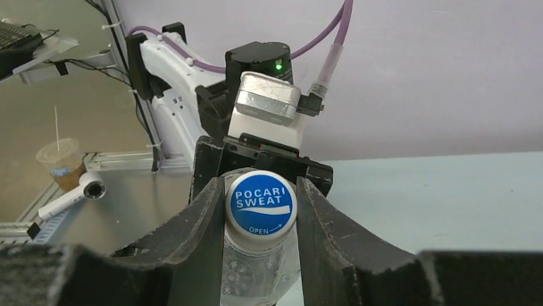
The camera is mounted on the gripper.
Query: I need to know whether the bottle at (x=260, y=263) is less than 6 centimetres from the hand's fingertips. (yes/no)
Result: Yes
